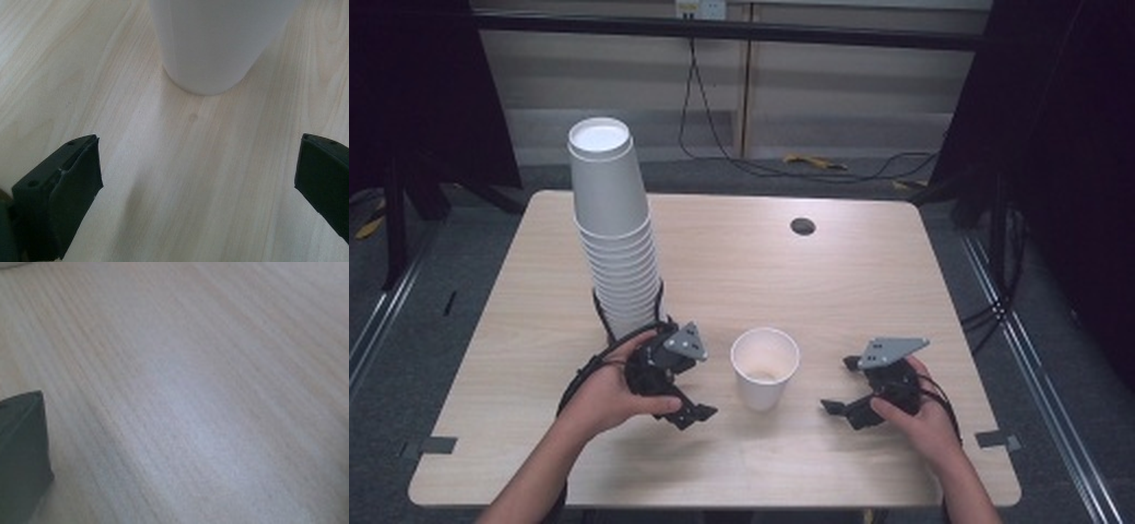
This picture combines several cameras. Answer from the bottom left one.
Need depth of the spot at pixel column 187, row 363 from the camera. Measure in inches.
4.8 in.

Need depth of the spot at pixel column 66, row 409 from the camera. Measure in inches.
4.6 in.

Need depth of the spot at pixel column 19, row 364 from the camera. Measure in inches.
4.8 in.

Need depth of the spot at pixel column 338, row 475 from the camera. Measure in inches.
4.2 in.

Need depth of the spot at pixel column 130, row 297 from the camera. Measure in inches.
5.2 in.

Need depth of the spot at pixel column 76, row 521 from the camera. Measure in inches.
4.0 in.

